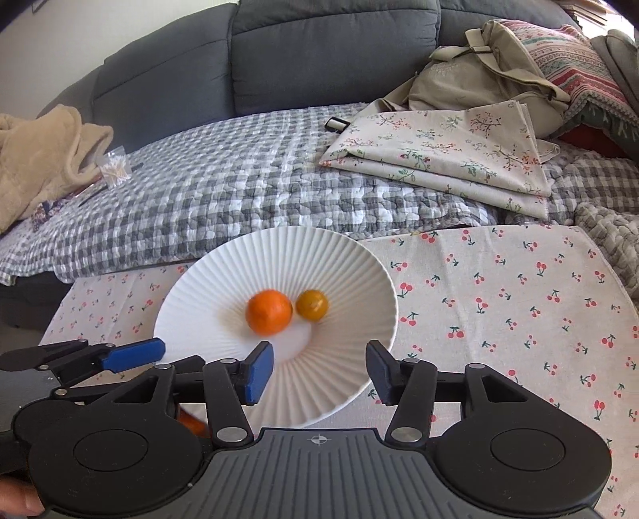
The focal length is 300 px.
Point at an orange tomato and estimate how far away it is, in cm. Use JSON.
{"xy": [269, 309], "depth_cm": 25.6}
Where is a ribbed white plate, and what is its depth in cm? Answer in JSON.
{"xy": [318, 375], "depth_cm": 21.7}
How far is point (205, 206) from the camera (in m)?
0.376
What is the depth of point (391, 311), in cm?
22.6
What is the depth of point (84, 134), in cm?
68.9
